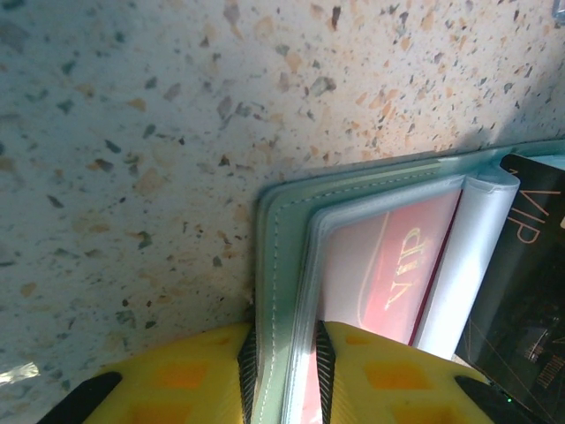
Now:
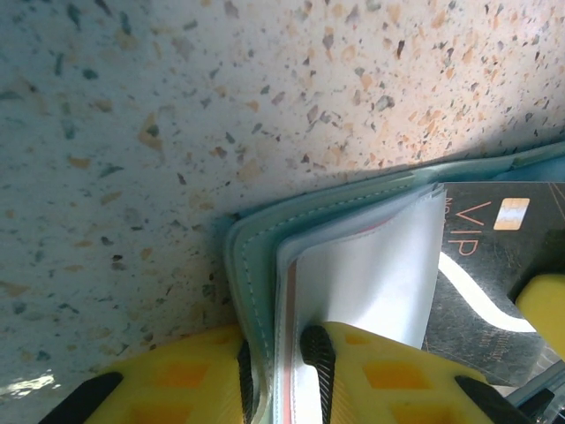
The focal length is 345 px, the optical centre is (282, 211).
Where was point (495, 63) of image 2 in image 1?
[464, 27]
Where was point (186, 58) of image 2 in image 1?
[21, 50]
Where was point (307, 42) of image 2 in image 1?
[201, 17]
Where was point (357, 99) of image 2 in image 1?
[285, 84]
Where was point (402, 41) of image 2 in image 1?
[337, 8]
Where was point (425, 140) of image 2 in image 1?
[380, 124]
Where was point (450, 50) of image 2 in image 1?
[404, 15]
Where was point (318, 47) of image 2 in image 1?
[218, 22]
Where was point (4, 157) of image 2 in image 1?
out of view
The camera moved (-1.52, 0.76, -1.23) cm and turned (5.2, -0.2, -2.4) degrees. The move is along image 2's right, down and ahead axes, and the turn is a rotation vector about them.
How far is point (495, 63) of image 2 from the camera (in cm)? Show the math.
Match in image 1: (464, 27)
Lens distortion: small
With the camera's turn undone = (464, 27) rotated by (-5.2, 0.2, 2.4) degrees = (465, 73)
Parallax in x = 465 - 495 = -30 px
Pixels from centre = 465 - 282 = 183 px
Depth = (focal length * move right - pixels from centre * move ahead) / parallax = (345 * (-1.52) - 183 * (-1.23)) / (-30) = (-524.4 - (-225.09)) / (-30) = -299.31 / (-30) = 10.0 cm
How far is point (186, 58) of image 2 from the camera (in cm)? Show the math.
Match in image 1: (21, 50)
Lens distortion: small
With the camera's turn undone = (21, 50) rotated by (-5.2, 0.2, 2.4) degrees = (39, 77)
Parallax in x = 39 - 186 = -147 px
Pixels from centre = 39 - 282 = -243 px
Depth = (focal length * move right - pixels from centre * move ahead) / parallax = (345 * (-1.52) - (-243) * (-1.23)) / (-147) = (-524.4 - 298.89) / (-147) = -823.29 / (-147) = 5.6 cm
